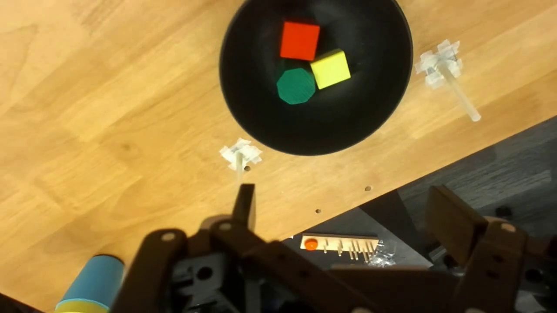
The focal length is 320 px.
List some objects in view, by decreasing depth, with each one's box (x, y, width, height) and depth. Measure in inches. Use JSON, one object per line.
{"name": "clear plastic bag", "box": [367, 240, 29, 27], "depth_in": 37.8}
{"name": "wooden peg board", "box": [300, 233, 79, 21], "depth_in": 35.5}
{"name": "blue cup", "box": [55, 255, 69, 58], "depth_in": 18.2}
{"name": "translucent plastic stick", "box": [236, 151, 8, 34], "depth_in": 16.2}
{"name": "translucent plastic stick", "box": [436, 62, 45, 60], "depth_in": 13.8}
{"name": "green octagonal block", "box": [276, 68, 39, 37], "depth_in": 12.5}
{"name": "yellow block", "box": [311, 49, 40, 40], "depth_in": 12.5}
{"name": "black bowl", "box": [220, 0, 193, 155], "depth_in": 12.3}
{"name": "red block", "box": [280, 21, 40, 40], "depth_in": 11.8}

